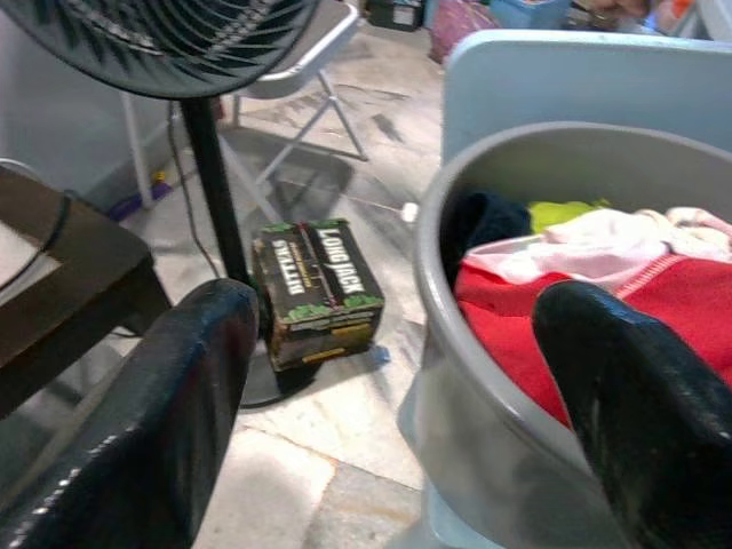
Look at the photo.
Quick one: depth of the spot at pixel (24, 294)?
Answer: 47.2 centimeters
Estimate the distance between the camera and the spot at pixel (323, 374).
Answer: 94.9 centimeters
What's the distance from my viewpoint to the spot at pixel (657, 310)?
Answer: 27.1 centimeters
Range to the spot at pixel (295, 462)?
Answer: 84.5 centimeters
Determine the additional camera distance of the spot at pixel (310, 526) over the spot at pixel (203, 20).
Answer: 38.9 centimeters
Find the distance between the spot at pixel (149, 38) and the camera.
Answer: 38.8 centimeters
